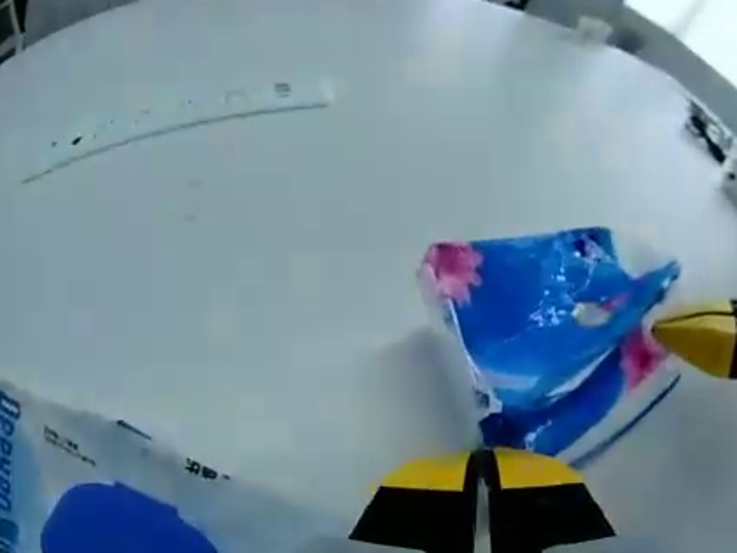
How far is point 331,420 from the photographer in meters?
0.150

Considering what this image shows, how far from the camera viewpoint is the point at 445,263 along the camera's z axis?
139 millimetres

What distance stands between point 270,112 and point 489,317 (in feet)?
0.777

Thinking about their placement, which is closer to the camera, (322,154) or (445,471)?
(445,471)

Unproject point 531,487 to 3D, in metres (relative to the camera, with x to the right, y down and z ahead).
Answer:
(0.035, 0.050, 0.071)

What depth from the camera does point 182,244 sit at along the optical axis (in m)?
0.191

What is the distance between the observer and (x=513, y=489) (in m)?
0.072

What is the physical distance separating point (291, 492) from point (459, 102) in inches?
13.52

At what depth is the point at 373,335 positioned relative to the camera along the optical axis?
0.578ft

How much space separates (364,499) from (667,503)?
0.558 ft

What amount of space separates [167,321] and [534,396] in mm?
168

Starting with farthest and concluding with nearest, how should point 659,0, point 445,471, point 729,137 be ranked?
point 659,0 → point 729,137 → point 445,471

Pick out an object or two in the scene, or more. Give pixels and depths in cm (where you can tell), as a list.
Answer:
- blue label (100,545)
- white table (223,263): 18.8 cm
- blue tissue pack (547,322): 14.0 cm
- long clear ruler (179,121)

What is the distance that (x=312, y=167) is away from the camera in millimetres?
239

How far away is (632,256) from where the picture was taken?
24.1cm

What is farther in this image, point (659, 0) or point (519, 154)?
point (659, 0)

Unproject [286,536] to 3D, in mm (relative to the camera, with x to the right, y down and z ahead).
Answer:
(-38, 93, 112)

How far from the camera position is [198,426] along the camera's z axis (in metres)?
0.140
